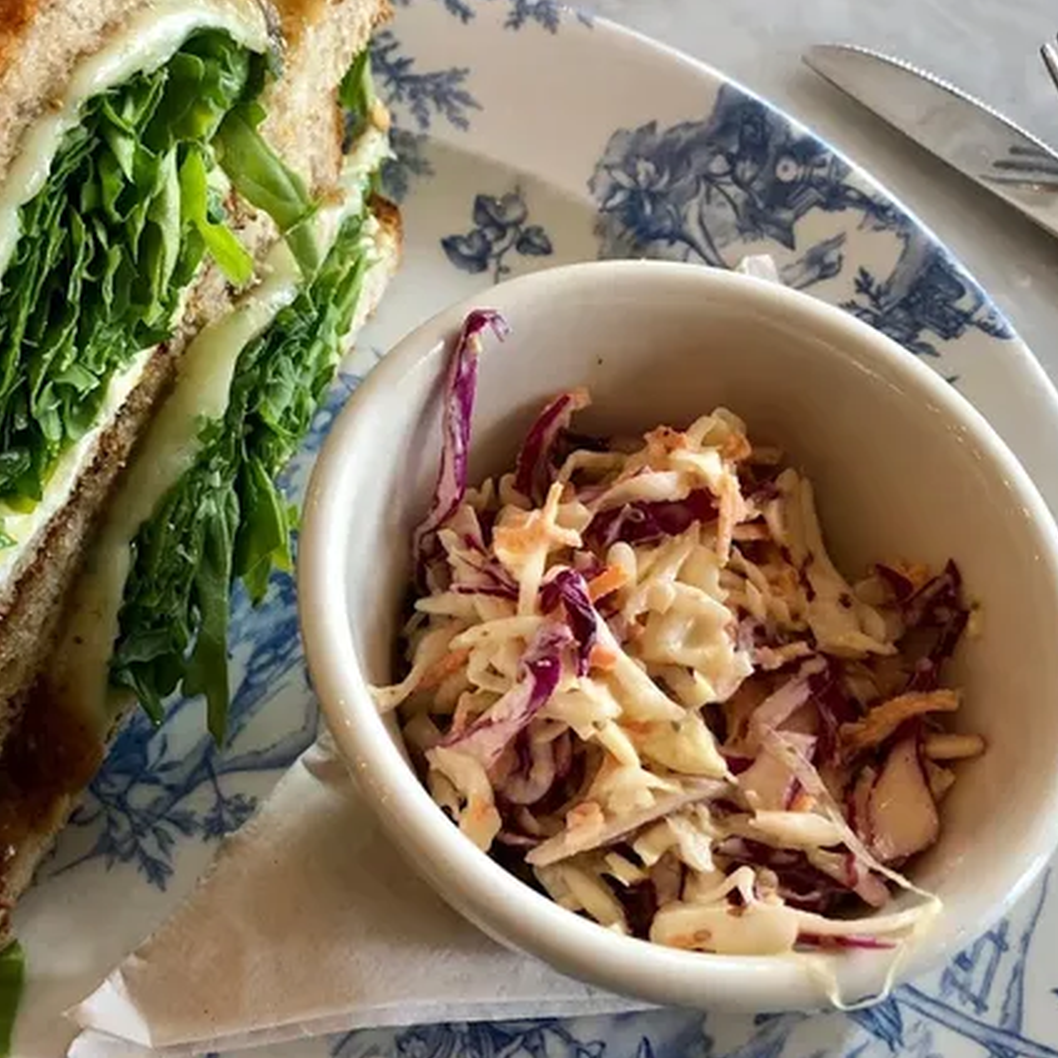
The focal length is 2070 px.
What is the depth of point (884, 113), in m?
0.334
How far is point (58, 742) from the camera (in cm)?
27.2
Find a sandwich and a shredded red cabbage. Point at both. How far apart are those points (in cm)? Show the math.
Sandwich: at (190, 475), depth ≈ 27.8 cm
Shredded red cabbage: at (455, 432), depth ≈ 24.9 cm
Offset in the image plane ≈ 3.5 cm
Depth offset = 27.8 - 24.9 = 2.9 cm
Straight-line distance = √(offset in the image plane² + depth offset²) = √(3.5² + 2.9²) = 4.5 cm
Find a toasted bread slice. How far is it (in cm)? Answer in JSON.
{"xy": [28, 714], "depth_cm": 28.0}
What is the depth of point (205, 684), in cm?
26.9
